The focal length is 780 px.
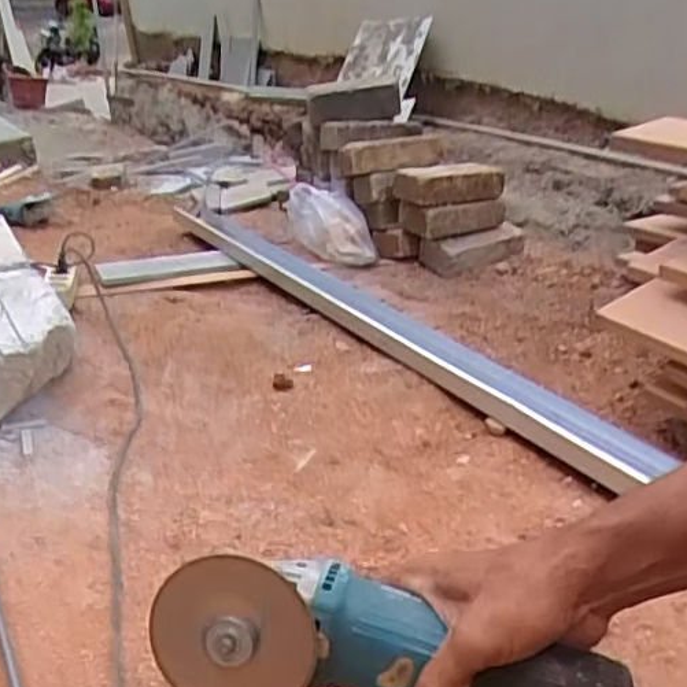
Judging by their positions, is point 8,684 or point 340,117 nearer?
point 8,684

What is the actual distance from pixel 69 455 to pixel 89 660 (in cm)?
34.9

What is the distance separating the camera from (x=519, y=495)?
920mm

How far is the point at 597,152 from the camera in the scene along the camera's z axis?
2.692m

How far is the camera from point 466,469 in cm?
97.1

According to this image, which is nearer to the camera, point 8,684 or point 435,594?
point 435,594

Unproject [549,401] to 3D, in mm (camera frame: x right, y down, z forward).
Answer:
(279, 78, 1062)

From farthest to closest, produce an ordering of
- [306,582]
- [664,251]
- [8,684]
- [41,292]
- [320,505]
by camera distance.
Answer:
[41,292] → [664,251] → [320,505] → [8,684] → [306,582]

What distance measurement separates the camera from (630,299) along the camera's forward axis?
1020mm

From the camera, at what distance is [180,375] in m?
1.166

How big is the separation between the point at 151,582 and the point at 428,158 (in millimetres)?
1133

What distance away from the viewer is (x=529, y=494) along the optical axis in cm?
92.3

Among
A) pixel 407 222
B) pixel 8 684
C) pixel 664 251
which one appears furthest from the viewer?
pixel 407 222

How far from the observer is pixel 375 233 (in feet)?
5.297

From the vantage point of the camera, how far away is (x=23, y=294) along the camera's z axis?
47.08 inches

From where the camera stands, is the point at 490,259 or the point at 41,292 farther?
the point at 490,259

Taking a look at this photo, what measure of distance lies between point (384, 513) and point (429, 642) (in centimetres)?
46.4

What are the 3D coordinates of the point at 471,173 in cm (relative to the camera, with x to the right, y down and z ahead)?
(25.5, -34.0, 155.9)

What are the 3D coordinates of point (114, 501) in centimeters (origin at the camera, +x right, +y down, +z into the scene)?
(-27.0, 18.6, 91.5)

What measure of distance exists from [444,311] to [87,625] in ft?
2.756

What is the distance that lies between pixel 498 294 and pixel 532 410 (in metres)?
0.489

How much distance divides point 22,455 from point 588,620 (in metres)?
0.780

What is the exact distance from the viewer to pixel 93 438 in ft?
3.428
